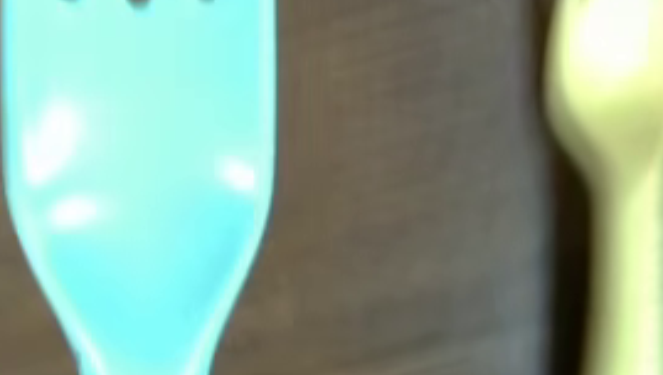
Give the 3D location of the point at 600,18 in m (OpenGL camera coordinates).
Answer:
(0.053, 0.034, -0.182)

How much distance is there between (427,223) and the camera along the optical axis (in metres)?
0.184

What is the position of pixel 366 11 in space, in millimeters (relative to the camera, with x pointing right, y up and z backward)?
(6, 36, -175)

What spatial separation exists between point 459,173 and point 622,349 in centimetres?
5.5

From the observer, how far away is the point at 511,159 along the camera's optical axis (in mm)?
186

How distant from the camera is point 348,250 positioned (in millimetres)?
182

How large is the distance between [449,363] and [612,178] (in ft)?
0.173

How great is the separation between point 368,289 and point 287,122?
0.137ft

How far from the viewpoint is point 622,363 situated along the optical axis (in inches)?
7.63

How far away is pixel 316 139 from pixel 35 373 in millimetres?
82

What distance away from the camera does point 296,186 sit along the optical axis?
17.7 cm

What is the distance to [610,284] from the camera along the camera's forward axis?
0.192m

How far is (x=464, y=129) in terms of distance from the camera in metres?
0.183

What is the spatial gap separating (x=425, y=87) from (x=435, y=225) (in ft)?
0.098

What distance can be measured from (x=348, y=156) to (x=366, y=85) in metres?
0.015

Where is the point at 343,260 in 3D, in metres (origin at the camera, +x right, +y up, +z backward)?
(0.002, -0.016, -0.182)

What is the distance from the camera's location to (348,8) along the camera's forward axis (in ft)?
0.572

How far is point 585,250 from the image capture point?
192 mm
